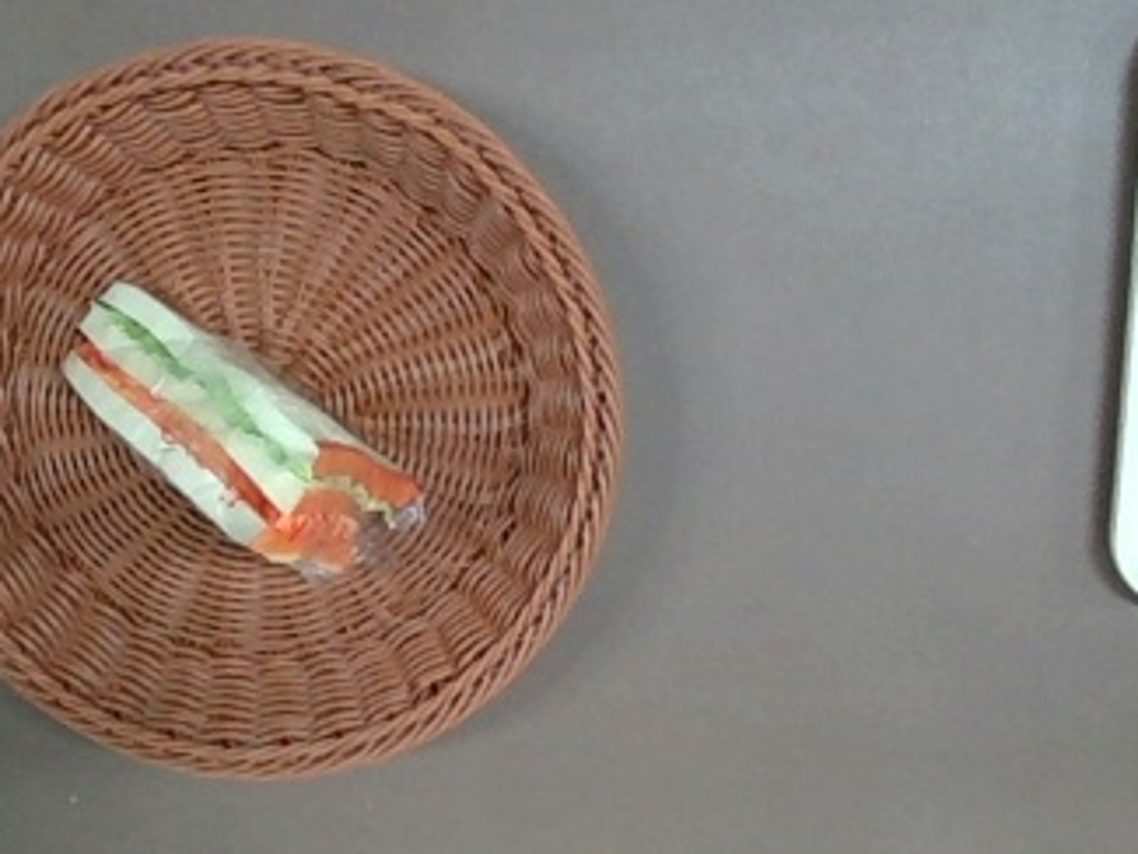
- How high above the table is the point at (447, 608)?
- 2.5 centimetres
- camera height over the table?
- 58.9 centimetres
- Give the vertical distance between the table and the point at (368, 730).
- 5.0 centimetres
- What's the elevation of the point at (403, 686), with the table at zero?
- 3.9 centimetres
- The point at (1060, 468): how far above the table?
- 0.0 centimetres
